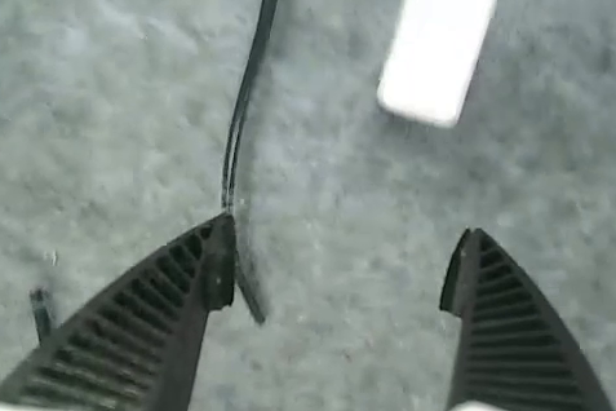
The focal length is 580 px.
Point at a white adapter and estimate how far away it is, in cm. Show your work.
Location: (448, 5)
Endpoints: (403, 0), (487, 27)
Size in pixels = √((487 - 403)² + (27 - 0)²) = 88 px
Real size ≈ 2.4 cm
Depth = focal length · real size / size in pixels = 580 · 2.4 / 88 = 15.8 cm
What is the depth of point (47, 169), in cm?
19.0
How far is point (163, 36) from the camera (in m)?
0.184
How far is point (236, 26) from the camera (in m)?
0.184
